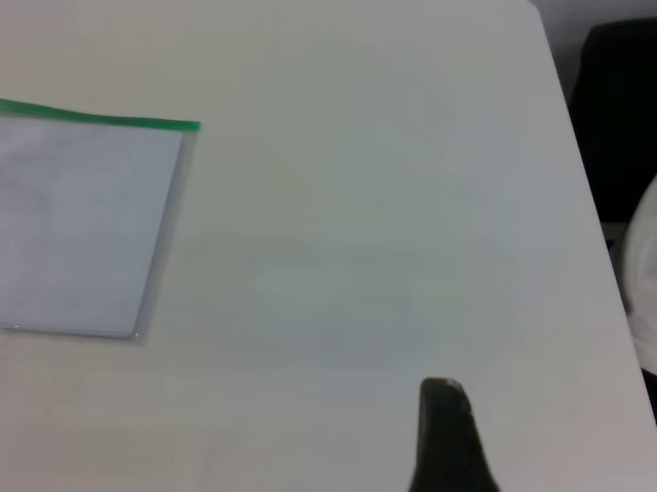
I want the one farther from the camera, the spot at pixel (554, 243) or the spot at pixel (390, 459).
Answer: The spot at pixel (554, 243).
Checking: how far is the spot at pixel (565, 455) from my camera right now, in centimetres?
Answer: 45.8 cm.
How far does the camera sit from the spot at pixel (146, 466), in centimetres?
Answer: 43.5 cm.
